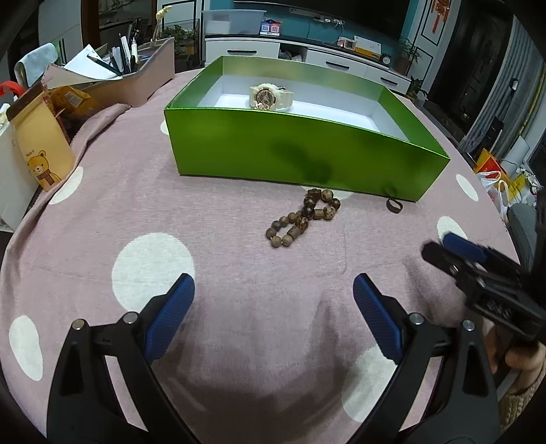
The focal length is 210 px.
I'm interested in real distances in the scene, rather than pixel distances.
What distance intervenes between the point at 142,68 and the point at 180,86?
0.099 meters

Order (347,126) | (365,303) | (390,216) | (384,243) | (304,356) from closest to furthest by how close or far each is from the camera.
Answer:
(365,303), (304,356), (347,126), (384,243), (390,216)

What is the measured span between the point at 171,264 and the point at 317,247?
11.6 cm

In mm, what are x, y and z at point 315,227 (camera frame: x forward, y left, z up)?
(177, -36, -10)

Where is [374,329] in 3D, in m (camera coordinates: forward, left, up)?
(0.081, -0.048, -0.053)

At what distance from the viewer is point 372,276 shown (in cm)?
15.6

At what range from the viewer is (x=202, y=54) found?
133.4cm

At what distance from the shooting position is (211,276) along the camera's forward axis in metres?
0.141

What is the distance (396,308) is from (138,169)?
0.249 metres

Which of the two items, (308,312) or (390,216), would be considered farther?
(390,216)

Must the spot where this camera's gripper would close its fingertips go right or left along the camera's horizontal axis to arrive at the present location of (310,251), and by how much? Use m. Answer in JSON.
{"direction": "right", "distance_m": 0.030}

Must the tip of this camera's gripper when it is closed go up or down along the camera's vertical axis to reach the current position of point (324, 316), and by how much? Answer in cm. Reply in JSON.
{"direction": "down", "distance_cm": 3.6}

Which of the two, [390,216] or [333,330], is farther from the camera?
[390,216]

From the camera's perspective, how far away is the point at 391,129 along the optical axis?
0.265 meters

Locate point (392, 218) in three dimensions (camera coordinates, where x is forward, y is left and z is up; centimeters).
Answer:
(19.6, -12.5, -0.2)

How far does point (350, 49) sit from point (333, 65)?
0.379 meters

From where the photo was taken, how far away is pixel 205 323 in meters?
0.121

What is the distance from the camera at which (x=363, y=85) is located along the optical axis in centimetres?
27.8

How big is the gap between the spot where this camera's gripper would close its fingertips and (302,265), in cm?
3.4

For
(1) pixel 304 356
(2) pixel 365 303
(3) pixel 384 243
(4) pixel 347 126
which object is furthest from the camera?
(3) pixel 384 243

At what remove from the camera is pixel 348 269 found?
0.517 ft

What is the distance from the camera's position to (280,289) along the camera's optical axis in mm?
142

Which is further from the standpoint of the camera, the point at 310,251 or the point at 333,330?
the point at 310,251

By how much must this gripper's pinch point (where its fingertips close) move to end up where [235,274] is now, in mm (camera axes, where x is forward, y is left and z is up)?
(14, 26, -7)

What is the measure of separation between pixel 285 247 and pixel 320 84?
0.278m

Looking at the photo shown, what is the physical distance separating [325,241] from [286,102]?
0.694ft

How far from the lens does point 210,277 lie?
0.460 ft
